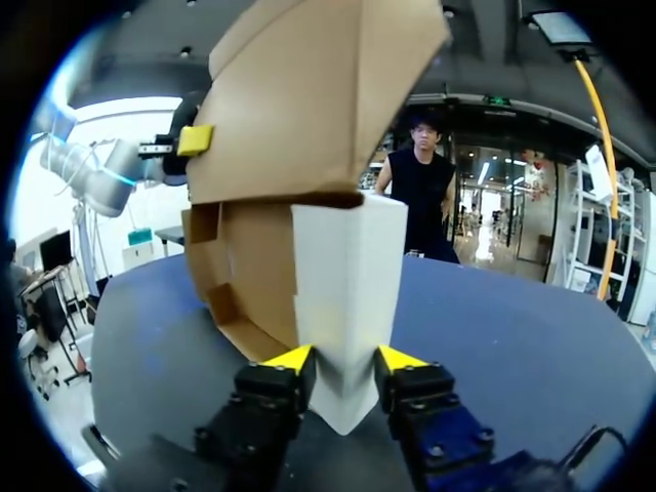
Which has the larger depth value, the point at 337,162 or the point at 442,97?
A: the point at 337,162
B: the point at 442,97

B: the point at 442,97

Which has the larger depth value, the point at 272,265 or the white folded card at pixel 343,278?
A: the white folded card at pixel 343,278
B: the point at 272,265

B: the point at 272,265

Which has the larger depth value, the point at 216,392 or the point at 206,232?
A: the point at 216,392
B: the point at 206,232

B: the point at 206,232

Which has the larger depth value, the point at 345,438 or the point at 220,421?
A: the point at 345,438
B: the point at 220,421

A: the point at 345,438

Estimate the real-world distance between the white folded card at pixel 343,278 and the point at 272,265.
A: 2.8 inches
B: 4.0 inches

B: 4.0 inches

Length of the straight line joining the point at 337,162 and the point at 345,438?
A: 6.0 inches
B: 8.8 inches

A: 6.0 inches

Please estimate how far the point at 220,421 lies from the point at 216,392.
A: 7.5 inches
B: 2.9 inches
C: 4.7 inches
D: 12.0 inches

C: 4.7 inches

